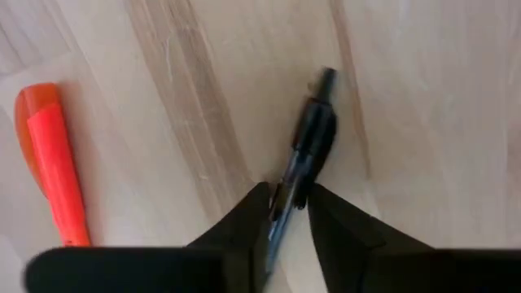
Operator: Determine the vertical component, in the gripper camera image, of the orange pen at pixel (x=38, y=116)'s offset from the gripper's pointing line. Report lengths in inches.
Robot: up 1.3
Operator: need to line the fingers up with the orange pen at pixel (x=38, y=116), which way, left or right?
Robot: left
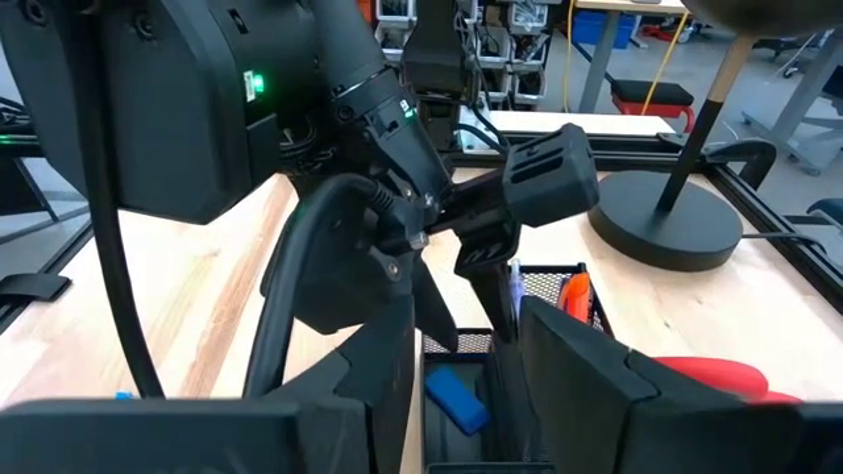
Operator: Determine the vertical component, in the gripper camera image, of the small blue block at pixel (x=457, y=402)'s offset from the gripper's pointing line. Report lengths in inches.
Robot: down 6.1
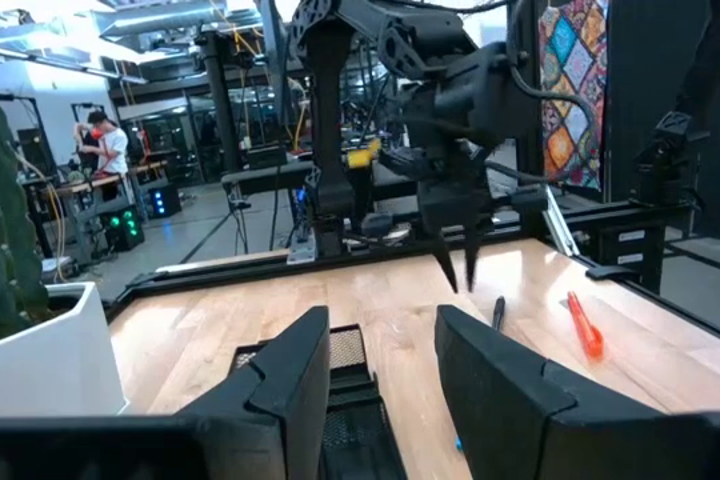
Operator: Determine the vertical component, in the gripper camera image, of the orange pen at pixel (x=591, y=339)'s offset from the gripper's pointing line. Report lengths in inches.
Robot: down 7.0
